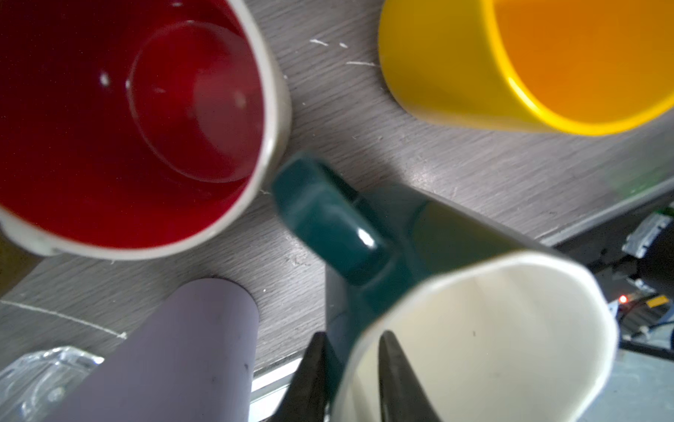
Taking depth into account, the spot at column 501, row 97 and the spot at column 542, row 341 are eight centimetres apart.
The spot at column 132, row 76 and the spot at column 341, row 29 sit about eleven centimetres from each other.
The distance from the camera to the spot at column 501, row 97 is six centimetres.
By my estimate, the spot at column 542, row 341 is eight centimetres from the camera.
The range from the camera to the spot at column 341, row 29 is thirteen centimetres.
The spot at column 332, row 97 has a depth from the camera of fourteen centimetres.
